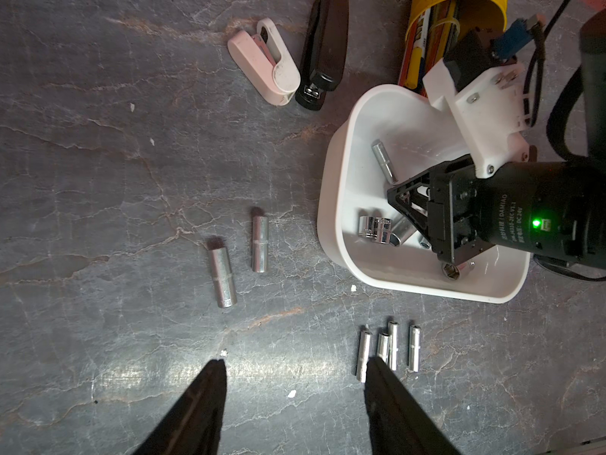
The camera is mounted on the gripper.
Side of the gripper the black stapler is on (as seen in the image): right
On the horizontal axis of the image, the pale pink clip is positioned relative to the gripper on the left.
